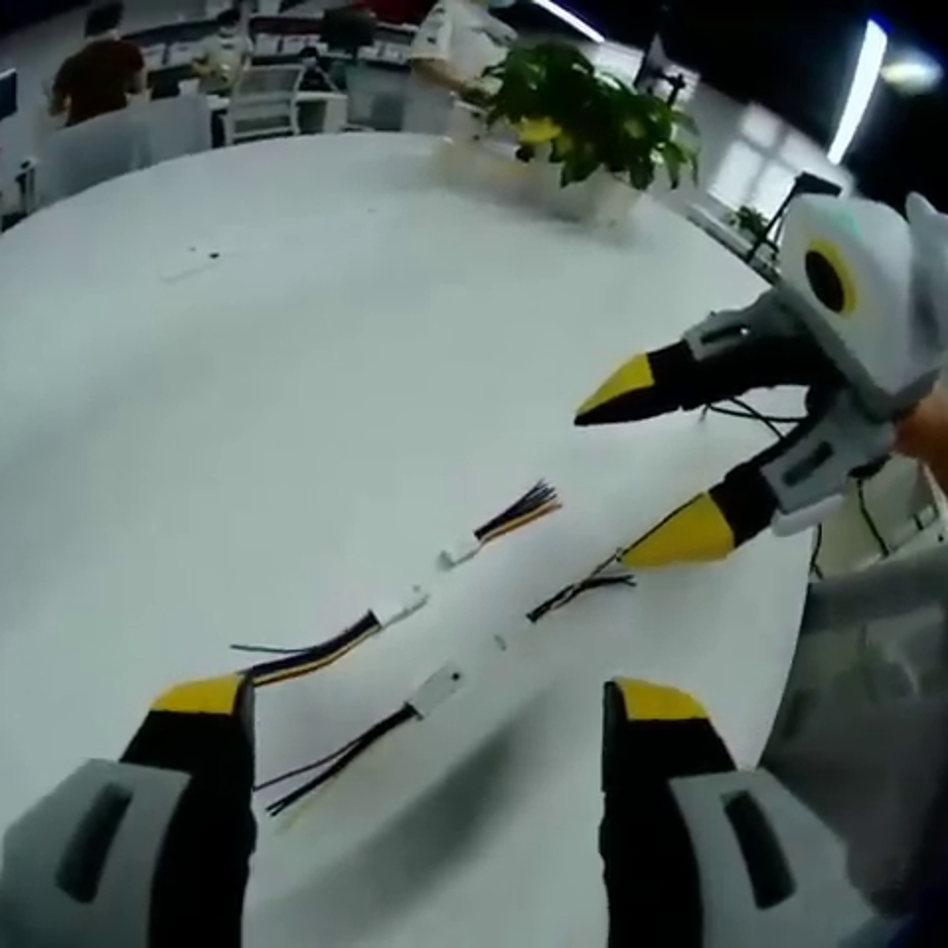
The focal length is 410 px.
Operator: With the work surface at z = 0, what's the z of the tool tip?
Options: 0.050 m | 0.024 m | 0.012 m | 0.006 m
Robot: 0.050 m
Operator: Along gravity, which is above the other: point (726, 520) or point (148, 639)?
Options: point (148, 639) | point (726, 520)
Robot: point (726, 520)
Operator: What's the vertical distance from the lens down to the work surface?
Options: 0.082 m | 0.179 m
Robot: 0.179 m
